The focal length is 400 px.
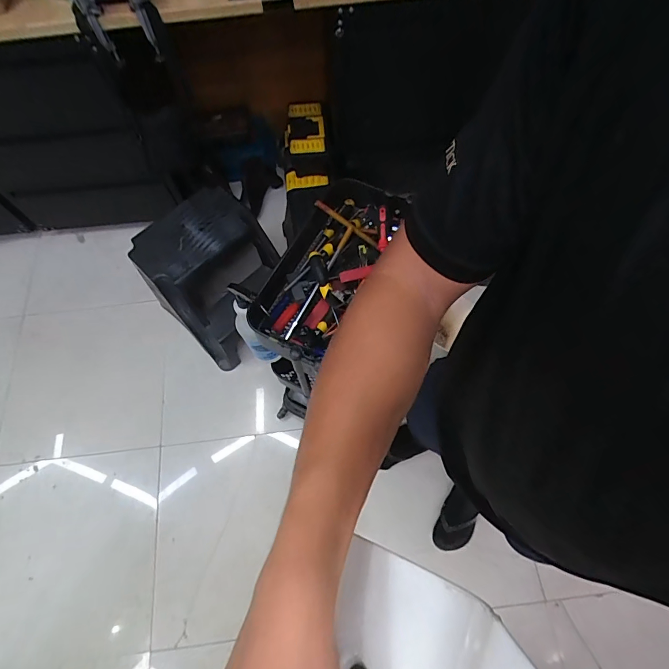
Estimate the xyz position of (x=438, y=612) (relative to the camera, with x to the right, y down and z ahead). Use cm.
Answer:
(5.1, 13.7, 19.8)

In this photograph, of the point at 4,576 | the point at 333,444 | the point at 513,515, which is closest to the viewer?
the point at 333,444

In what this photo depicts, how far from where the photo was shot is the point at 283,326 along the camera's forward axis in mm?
828

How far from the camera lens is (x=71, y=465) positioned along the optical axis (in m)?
1.39

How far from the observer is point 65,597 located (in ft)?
4.24

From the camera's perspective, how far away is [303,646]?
19.3 cm

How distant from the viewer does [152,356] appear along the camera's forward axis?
5.027ft

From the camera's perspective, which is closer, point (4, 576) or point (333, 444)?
point (333, 444)

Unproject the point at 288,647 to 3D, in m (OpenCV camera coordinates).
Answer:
(-0.022, 0.151, 0.192)

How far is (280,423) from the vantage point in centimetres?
141.1

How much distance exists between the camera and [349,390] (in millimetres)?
267

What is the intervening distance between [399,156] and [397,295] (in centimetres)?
141.5

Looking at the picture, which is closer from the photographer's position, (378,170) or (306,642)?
(306,642)

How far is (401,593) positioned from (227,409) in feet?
4.47

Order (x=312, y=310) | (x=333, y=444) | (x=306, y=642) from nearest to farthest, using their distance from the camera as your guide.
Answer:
(x=306, y=642) → (x=333, y=444) → (x=312, y=310)

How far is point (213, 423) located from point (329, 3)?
1.37 meters

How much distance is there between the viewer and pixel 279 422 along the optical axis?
1411mm

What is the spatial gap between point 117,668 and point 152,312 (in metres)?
1.18

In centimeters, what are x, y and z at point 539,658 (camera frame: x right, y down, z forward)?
(63.3, 100.2, 124.0)

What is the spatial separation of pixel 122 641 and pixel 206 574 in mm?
321

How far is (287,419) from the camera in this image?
1.42m

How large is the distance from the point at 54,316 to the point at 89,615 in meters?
1.05

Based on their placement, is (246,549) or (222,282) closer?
(246,549)
